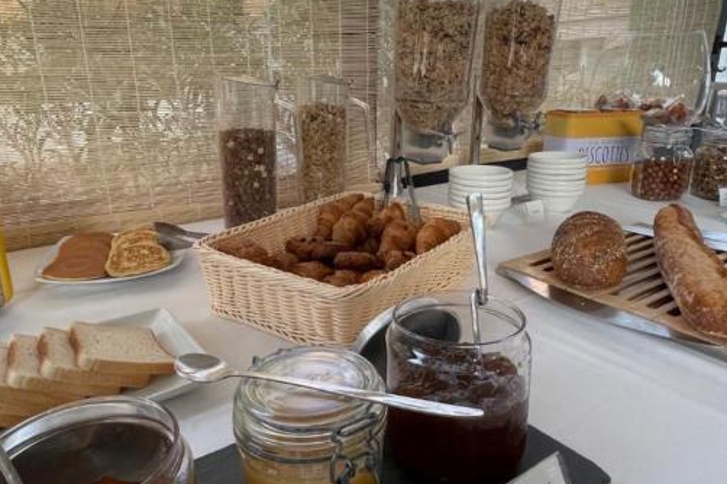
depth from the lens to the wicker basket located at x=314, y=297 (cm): 55.3
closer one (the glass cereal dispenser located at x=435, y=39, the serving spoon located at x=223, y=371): serving spoon
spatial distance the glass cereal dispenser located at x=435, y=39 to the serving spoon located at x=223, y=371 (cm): 60.3
